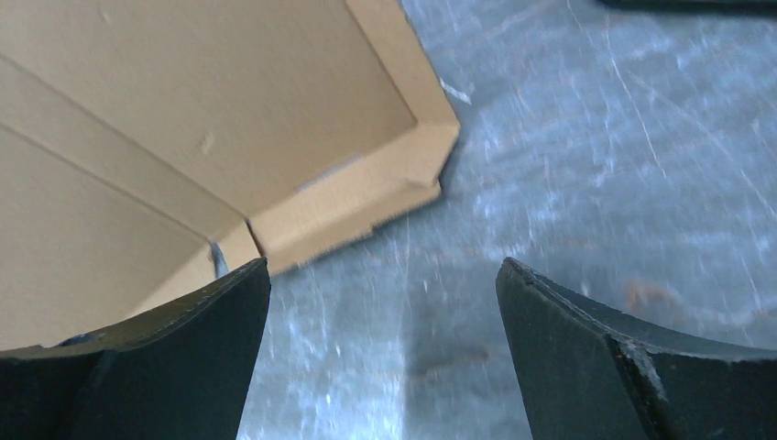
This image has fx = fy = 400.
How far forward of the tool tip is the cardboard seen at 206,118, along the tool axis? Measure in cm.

approx. 8.6 cm

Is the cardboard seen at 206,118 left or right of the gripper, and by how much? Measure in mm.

left: 90 mm

